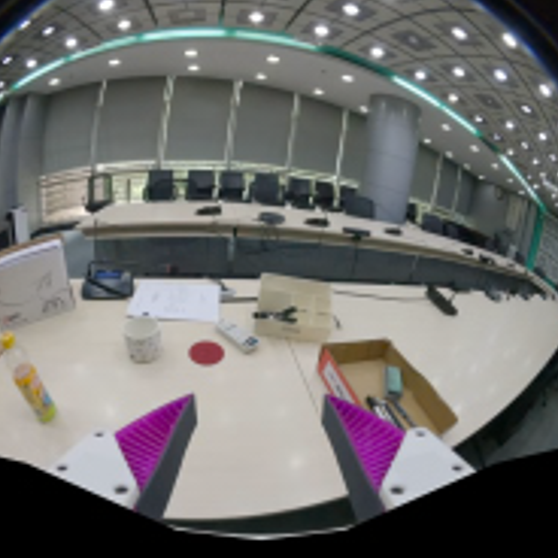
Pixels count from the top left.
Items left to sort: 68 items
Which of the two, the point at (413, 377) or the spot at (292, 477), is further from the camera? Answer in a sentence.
Out of the point at (413, 377) and the spot at (292, 477), the one further from the camera is the point at (413, 377).

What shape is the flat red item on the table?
Round, like a disc

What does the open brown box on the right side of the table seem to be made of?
It seems to be made of cardboard.

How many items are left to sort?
There are 68 items left to sort.

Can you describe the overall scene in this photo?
This is a large meeting room with long pale tables, rows of dark chairs and many small ceiling lights. Various items sit on the nearest table, including a bottle, a cup, papers and an open box. Two gripper fingers with purple ridged pads reach in from the bottom of the view.

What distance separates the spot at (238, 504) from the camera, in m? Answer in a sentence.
Along the camera's viewing axis, the spot at (238, 504) is 0.30 m out.

